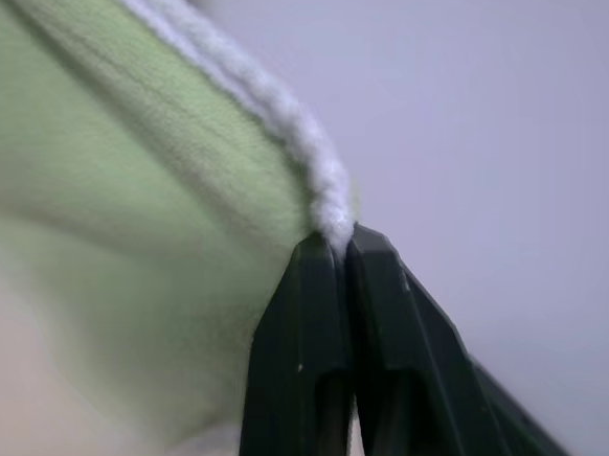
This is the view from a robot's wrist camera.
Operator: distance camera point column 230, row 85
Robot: About 8.6 centimeters.
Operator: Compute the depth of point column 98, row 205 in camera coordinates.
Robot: I'd say 10.0 centimeters.
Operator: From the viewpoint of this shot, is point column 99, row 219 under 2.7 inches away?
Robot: No.
